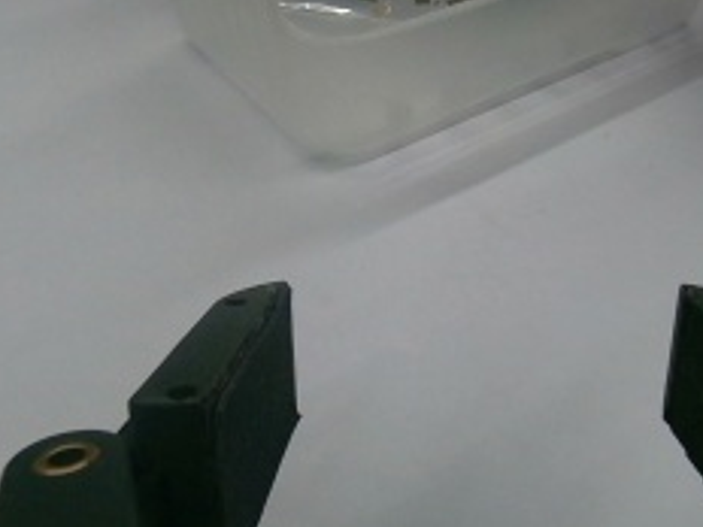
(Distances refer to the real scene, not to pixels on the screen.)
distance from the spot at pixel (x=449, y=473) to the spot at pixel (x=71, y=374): 4.1 inches.
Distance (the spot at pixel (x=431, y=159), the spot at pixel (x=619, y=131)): 3.0 inches.
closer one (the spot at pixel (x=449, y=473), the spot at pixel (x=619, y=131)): The spot at pixel (x=449, y=473).
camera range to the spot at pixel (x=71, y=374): 7.1 inches.
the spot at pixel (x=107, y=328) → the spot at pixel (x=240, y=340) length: 4.8 inches.
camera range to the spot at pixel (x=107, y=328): 7.5 inches.
